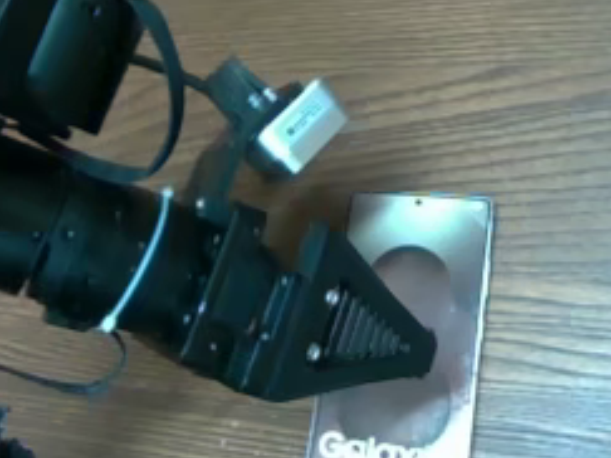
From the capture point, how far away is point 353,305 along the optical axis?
1.054 feet

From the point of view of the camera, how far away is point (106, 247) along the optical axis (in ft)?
1.004

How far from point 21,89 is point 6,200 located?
38 millimetres

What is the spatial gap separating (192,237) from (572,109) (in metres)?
0.221

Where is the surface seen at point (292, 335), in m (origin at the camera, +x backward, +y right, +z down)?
(-0.299, -0.003, 0.038)

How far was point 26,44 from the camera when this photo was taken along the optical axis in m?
0.285

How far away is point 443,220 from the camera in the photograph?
422 millimetres

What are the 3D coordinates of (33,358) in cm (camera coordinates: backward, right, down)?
(-51.3, -15.8, 7.5)

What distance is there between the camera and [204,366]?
1.015 feet

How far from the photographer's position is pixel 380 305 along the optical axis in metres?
0.329

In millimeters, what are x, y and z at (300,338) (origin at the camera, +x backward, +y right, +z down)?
(-303, -1, 39)

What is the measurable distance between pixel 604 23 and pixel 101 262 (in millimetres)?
292

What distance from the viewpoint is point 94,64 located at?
1.000 feet

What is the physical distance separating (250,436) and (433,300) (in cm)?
12.0

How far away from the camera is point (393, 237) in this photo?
432mm

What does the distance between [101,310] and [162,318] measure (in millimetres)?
22

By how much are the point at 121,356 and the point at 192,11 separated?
0.750 feet

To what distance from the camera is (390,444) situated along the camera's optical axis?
40.7cm
